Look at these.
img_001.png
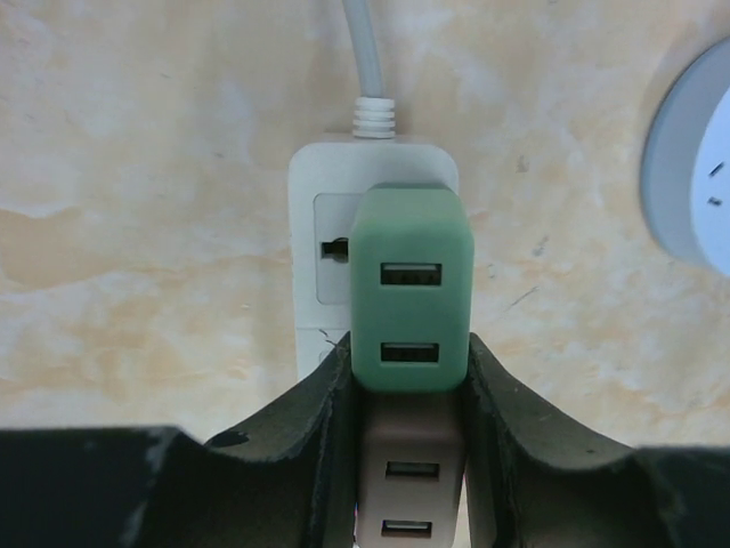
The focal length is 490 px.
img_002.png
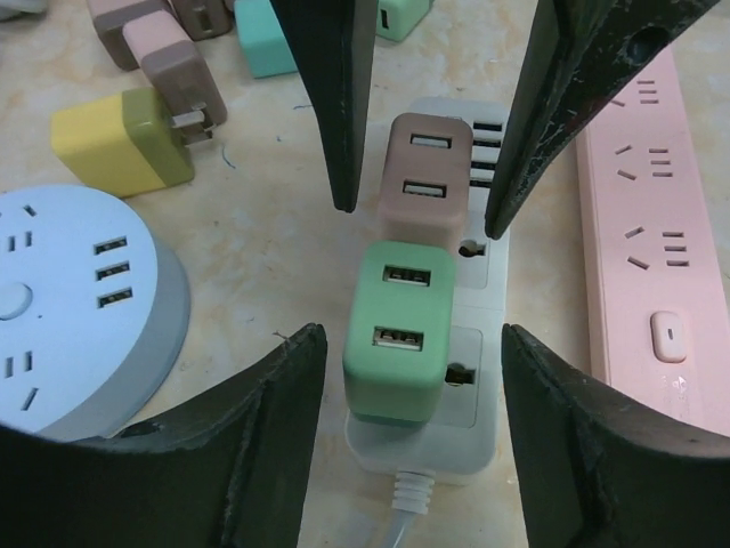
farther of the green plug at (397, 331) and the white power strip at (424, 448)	The white power strip.
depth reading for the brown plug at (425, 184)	142 mm.
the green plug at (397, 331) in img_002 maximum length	48 mm.
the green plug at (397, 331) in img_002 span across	25 mm.
